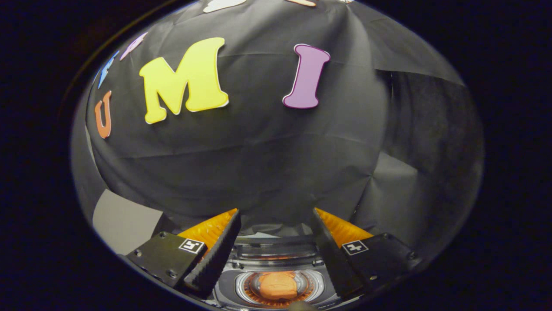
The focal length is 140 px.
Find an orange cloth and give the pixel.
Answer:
(278, 285)

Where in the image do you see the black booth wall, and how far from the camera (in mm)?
(258,164), 560 mm

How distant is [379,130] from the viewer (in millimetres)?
438

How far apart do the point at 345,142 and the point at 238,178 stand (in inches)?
18.46

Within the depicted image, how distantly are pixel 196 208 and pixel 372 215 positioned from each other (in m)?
0.89

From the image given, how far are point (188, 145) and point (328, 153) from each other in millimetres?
556

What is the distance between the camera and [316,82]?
1.301 feet

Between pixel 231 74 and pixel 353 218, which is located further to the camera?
pixel 353 218

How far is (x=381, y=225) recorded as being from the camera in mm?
439

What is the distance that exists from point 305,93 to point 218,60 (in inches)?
12.55

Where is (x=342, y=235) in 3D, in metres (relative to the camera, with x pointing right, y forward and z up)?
(0.052, 0.084, -0.072)

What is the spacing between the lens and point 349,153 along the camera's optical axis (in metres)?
0.51

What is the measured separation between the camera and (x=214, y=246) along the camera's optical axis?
0.225ft

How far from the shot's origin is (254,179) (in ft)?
1.94

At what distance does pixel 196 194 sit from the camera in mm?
570

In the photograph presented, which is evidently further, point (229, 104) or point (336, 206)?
point (336, 206)

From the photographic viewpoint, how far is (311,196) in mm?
633

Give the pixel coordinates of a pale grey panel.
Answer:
(123, 220)

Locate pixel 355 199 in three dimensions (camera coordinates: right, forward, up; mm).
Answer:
(395, 579, -249)
